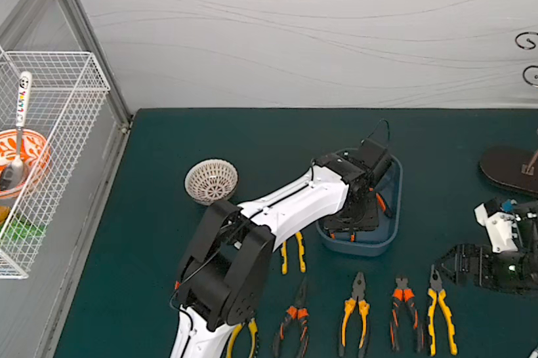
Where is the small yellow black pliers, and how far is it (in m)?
(436, 294), 0.914 m
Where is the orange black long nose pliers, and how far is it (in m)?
(293, 313), 0.889 m
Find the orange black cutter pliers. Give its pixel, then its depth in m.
(403, 294), 0.913 m
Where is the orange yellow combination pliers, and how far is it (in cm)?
(358, 298), 90.8 cm
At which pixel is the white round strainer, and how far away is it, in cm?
(212, 181), 108.2 cm
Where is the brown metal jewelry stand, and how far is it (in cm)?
(507, 167), 111.0 cm
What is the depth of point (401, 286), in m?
0.930
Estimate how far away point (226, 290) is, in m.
0.553
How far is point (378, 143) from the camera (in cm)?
81.9
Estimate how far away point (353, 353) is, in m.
0.850
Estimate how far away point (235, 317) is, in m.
0.561
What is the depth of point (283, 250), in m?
0.974
